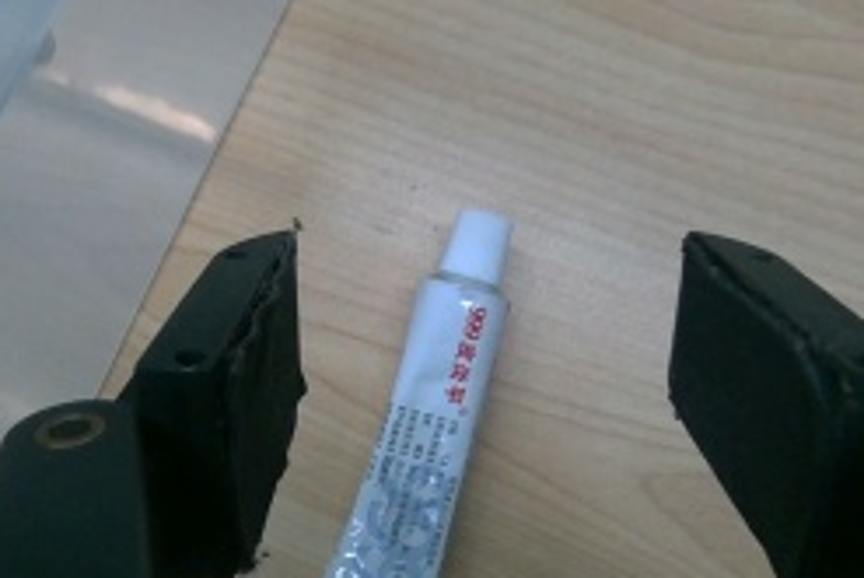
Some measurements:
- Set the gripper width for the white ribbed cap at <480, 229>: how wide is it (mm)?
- 13mm.
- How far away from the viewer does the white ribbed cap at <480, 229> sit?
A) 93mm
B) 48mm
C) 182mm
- C) 182mm
